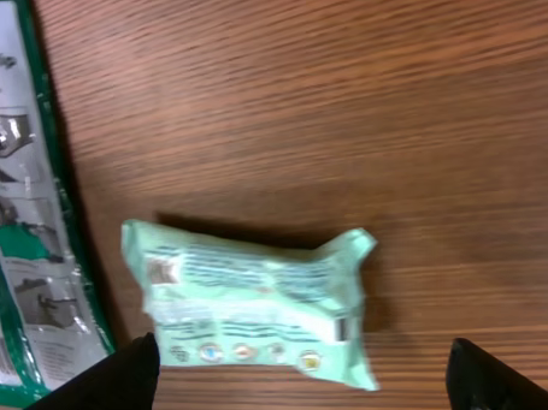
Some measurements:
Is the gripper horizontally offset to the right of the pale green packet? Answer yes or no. Yes.
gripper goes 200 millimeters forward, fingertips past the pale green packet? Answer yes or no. Yes.
